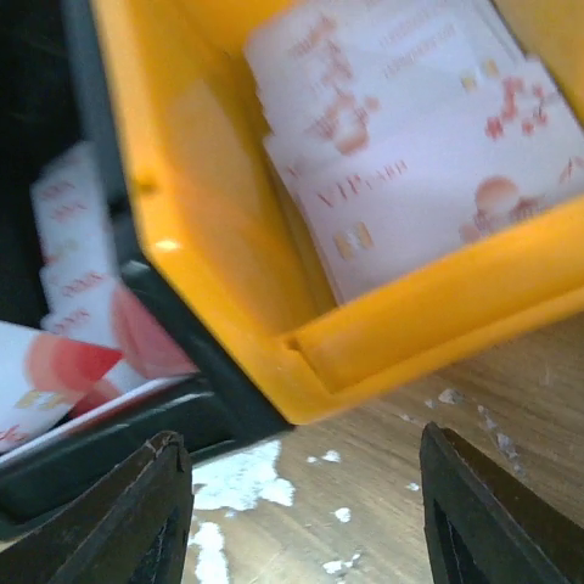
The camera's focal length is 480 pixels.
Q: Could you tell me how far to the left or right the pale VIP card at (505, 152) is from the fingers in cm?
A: 6.1 cm right
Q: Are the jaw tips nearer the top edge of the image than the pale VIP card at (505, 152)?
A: no
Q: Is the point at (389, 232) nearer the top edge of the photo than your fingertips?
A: yes
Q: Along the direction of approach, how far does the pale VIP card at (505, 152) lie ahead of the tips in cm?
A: 7.7 cm
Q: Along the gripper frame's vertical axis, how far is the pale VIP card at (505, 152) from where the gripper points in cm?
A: 4.7 cm up
